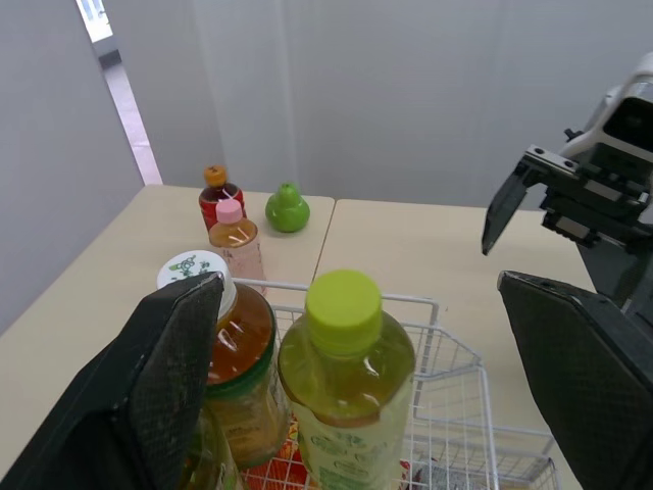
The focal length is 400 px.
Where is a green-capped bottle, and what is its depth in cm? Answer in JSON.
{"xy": [345, 354], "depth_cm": 15.2}
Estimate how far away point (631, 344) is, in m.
0.06
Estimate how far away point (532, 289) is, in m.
0.09
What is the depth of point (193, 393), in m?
0.08
